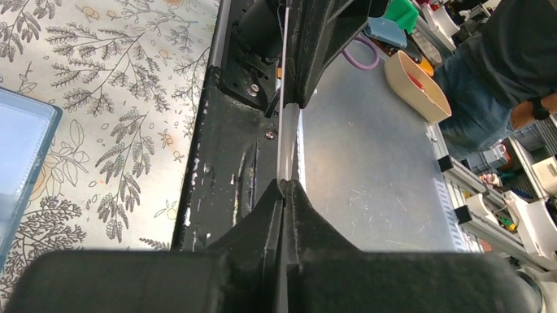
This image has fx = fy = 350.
> right of the claw: the floral-printed table covering? Yes or no?
No
> How far forward, along the gripper's axis, is the floral-printed table covering from the tips of the jaws? [cm] A rough figure will do.
19 cm
